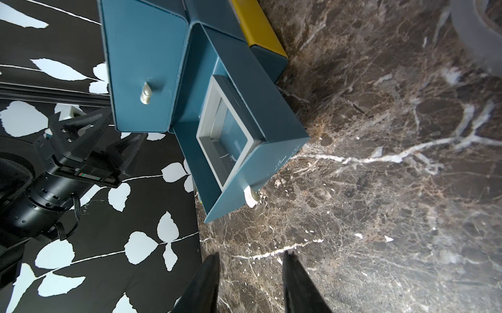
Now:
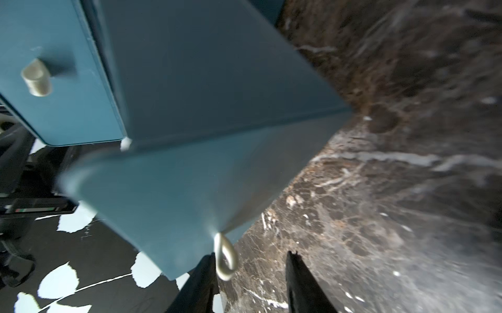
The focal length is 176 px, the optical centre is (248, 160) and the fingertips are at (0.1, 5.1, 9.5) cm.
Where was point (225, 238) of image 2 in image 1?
[254, 188]
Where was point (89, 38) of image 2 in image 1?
[178, 75]
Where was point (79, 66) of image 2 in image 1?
[165, 88]
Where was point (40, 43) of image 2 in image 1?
[152, 74]
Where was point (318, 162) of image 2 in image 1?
[296, 159]
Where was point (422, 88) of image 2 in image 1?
[340, 129]
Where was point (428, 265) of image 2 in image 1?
[339, 205]
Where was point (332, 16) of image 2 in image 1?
[309, 85]
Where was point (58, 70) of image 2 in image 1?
[154, 89]
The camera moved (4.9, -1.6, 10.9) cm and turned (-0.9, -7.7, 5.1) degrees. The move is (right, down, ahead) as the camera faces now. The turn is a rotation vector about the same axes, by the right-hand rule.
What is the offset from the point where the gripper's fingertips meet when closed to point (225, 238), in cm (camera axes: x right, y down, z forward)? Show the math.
In image 1: (254, 188)
Lens distortion: small
Without the rotation = (254, 188) rotated by (0.9, 7.7, -5.1) degrees = (280, 184)
Parallax in x = 280 − 225 = 55 px
Pixels from centre = 280 − 248 = 32 px
Depth = (focal length × move right − pixels from centre × move ahead) / parallax = (176 × 4.9 − 32 × 10.9) / 55 = (862.4 − 348.8) / 55 = 513.6 / 55 = 9.3 cm
Right of the camera ≈ -1.2 cm
Down from the camera ≈ 3.9 cm
From the fingertips = (right, down, depth) − fingertips = (-1.2, 3.9, 9.3) − (0.1, 5.1, 9.5) = (-1.3, -1.2, -0.2) cm
Is that point where the fingertips would close? maybe
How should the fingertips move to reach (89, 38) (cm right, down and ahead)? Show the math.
In image 1: (178, 75)
Lens distortion: small
Without the rotation = (178, 75) rotated by (0.9, 7.7, -5.1) degrees = (197, 81)
Parallax in x = 197 − 89 = 108 px
Pixels from centre = 197 − 248 = -51 px
Depth = (focal length × move right − pixels from centre × move ahead) / parallax = (176 × 4.9 − (-51) × 10.9) / 108 = (862.4 − (-555.9)) / 108 = 1418.3 / 108 = 13.1 cm
Right of the camera ≈ -11.9 cm
Down from the camera ≈ -8.5 cm
From the fingertips = (right, down, depth) − fingertips = (-11.9, -8.5, 13.1) − (0.1, 5.1, 9.5) = (-12.0, -13.6, 3.6) cm
Is that point where the fingertips would close? no
